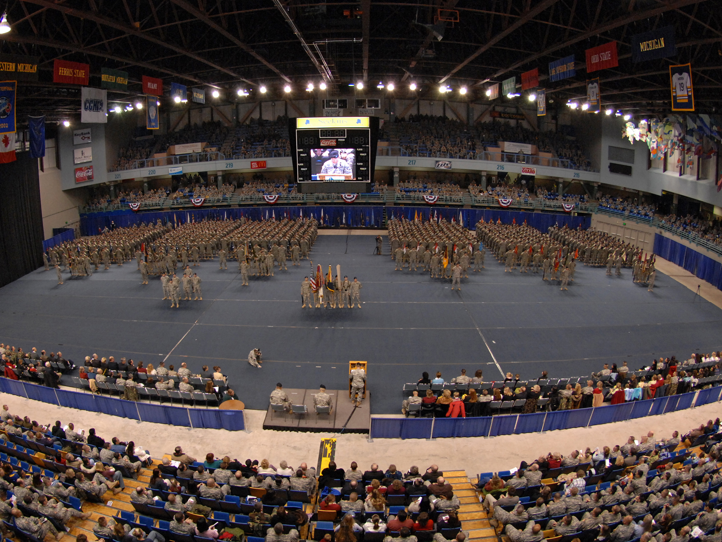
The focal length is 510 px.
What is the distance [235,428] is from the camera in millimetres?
14120

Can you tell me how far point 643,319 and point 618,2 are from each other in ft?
42.1

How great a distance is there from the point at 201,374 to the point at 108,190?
37206 mm

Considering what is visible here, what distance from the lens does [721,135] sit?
28260mm

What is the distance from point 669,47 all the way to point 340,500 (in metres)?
16.0

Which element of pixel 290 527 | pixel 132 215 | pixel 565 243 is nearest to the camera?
pixel 290 527

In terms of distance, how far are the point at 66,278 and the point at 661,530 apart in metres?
30.3

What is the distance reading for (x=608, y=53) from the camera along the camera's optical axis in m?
17.6

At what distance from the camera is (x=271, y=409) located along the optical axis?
48.2ft

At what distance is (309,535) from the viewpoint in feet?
32.0

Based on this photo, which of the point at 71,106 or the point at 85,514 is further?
the point at 71,106

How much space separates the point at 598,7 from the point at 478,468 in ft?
47.5

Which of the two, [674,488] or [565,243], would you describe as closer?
[674,488]

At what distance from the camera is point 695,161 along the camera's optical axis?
33.0 metres

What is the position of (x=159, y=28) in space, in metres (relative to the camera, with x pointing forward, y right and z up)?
(19.29, -7.79, 9.36)

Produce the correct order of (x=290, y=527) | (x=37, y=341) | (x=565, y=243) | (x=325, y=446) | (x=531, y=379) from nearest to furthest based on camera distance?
(x=290, y=527)
(x=325, y=446)
(x=531, y=379)
(x=37, y=341)
(x=565, y=243)

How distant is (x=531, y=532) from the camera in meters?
9.36

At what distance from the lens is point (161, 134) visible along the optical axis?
5017 centimetres

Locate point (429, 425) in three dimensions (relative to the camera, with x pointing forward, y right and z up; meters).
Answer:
(13.63, 1.84, -4.15)

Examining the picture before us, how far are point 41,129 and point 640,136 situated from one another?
40.7 m

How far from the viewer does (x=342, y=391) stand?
15989mm

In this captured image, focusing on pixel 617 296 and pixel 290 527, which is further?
pixel 617 296

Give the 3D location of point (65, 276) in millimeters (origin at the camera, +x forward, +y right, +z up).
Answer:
(29718, -17665, -298)
